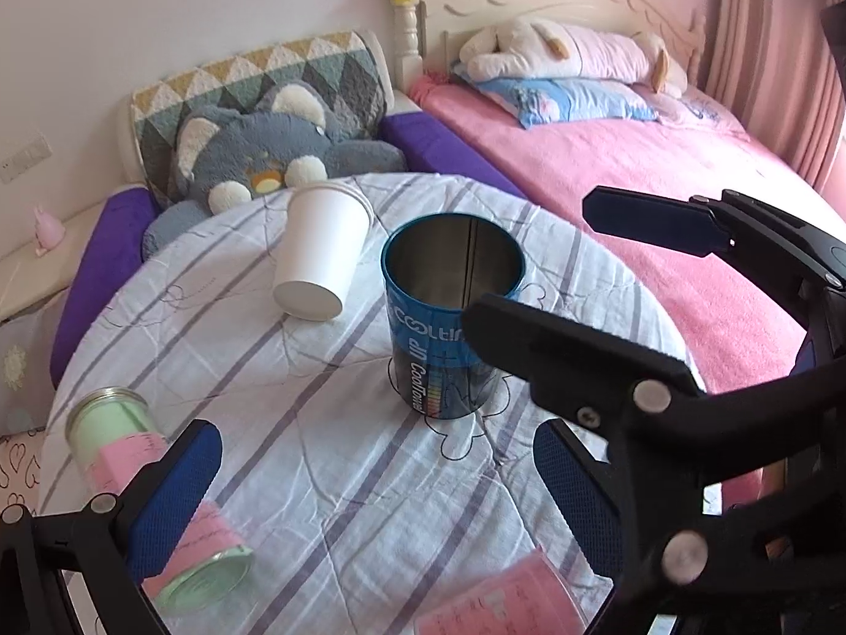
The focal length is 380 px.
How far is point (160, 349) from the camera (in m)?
0.275
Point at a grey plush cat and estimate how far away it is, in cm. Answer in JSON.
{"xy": [231, 157], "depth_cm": 74.2}
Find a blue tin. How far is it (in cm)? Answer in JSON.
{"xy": [439, 262], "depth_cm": 19.7}
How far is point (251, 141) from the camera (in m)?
0.739
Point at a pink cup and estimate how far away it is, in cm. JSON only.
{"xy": [500, 623], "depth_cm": 10.7}
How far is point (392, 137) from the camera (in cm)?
82.6
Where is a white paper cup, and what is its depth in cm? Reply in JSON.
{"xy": [330, 218], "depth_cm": 26.9}
